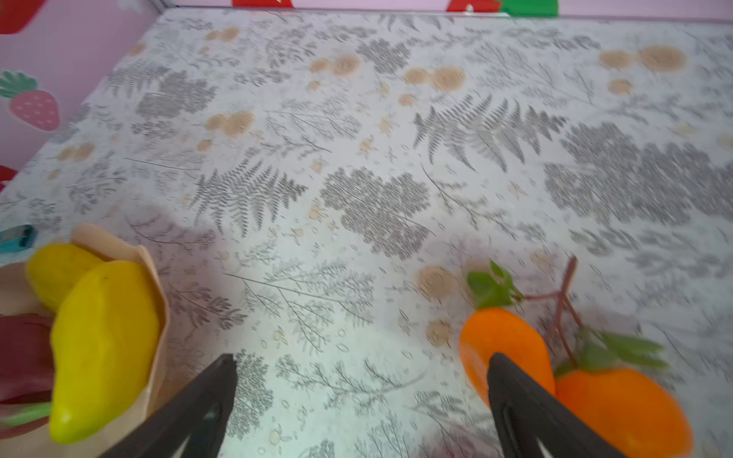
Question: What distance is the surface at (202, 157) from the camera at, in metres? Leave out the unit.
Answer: 0.358

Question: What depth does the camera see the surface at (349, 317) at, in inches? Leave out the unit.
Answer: 9.3

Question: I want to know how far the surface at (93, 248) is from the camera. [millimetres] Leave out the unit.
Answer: 258

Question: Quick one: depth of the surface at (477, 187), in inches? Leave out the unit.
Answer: 10.2

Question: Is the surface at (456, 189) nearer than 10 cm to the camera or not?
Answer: No.

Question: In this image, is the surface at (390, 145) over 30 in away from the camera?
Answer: No.

